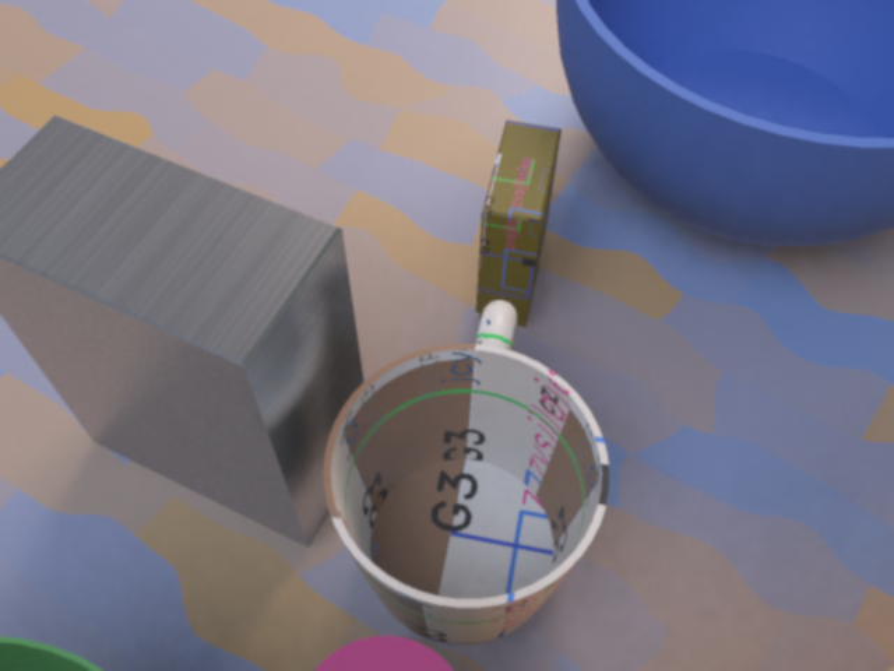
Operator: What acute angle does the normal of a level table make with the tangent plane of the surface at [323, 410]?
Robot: 0 degrees
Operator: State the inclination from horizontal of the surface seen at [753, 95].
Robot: 0 degrees
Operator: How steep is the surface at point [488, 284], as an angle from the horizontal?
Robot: 90 degrees
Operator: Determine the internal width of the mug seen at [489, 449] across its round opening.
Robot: 0.066m
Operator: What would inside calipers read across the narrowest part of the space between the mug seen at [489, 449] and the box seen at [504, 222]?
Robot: 0.019m
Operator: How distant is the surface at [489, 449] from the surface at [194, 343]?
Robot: 0.118m
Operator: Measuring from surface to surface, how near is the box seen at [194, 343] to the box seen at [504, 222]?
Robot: 0.058m
